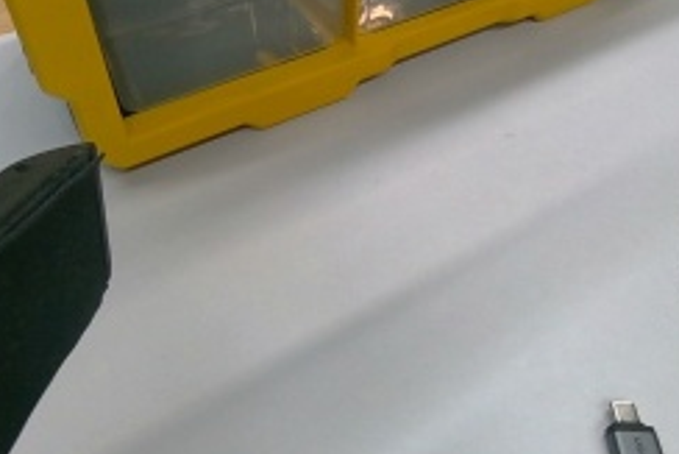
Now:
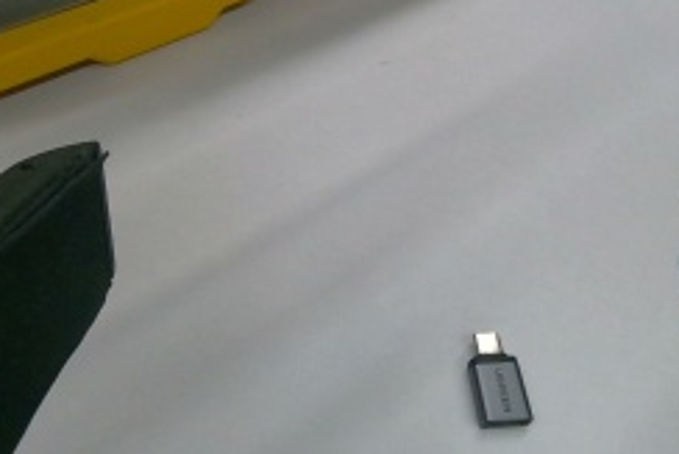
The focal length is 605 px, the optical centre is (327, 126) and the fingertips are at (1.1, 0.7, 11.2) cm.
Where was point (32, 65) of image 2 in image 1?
[200, 129]
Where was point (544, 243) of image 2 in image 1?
[675, 318]
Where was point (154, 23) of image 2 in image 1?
[301, 94]
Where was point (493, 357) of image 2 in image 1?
[631, 426]
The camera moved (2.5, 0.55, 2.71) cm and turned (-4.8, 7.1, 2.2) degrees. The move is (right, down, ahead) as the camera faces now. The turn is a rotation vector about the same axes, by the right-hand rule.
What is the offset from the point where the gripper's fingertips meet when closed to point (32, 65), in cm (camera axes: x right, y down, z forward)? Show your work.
Match in image 1: (200, 129)
Lens distortion: small
Corrected for the turn = (200, 129) rotated by (4.8, -7.1, -2.2) degrees = (118, 84)
Parallax in x = 118 - 32 = 86 px
Pixels from centre = 118 - 327 = -209 px
Depth = (focal length * move right - pixels from centre * move ahead) / parallax = (605 * 2.5 - (-209) * 2.71) / 86 = (1512.5 - (-566.39)) / 86 = 2078.89 / 86 = 24.2 cm
Right of the camera = (x - centre x) * depth / focal length = (32 - 327) * 24.2 / 605 = -11.8 cm
Down from the camera = (y - centre y) * depth / focal length = (65 - 126) * 24.2 / 605 = -2.4 cm
From the fingertips = (right, down, depth) - fingertips = (-11.8, -2.4, 24.2) - (1.1, 0.7, 11.2) = (-12.9, -3.1, 13.0) cm
Is that point where the fingertips would close? no
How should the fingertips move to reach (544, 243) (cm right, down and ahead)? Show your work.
Match in image 1: (675, 318)
Lens distortion: small
Corrected for the turn = (675, 318) rotated by (4.8, -7.1, -2.2) degrees = (581, 243)
Parallax in x = 581 - 544 = 37 px
Pixels from centre = 581 - 327 = 254 px
Depth = (focal length * move right - pixels from centre * move ahead) / parallax = (605 * 2.5 - 254 * 2.71) / 37 = (1512.5 - 688.34) / 37 = 824.16 / 37 = 22.3 cm
Right of the camera = (x - centre x) * depth / focal length = (544 - 327) * 22.3 / 605 = 8.0 cm
Down from the camera = (y - centre y) * depth / focal length = (243 - 126) * 22.3 / 605 = 4.3 cm
From the fingertips = (right, down, depth) - fingertips = (8.0, 4.3, 22.3) - (1.1, 0.7, 11.2) = (6.9, 3.6, 11.1) cm
Is that point where the fingertips would close? no
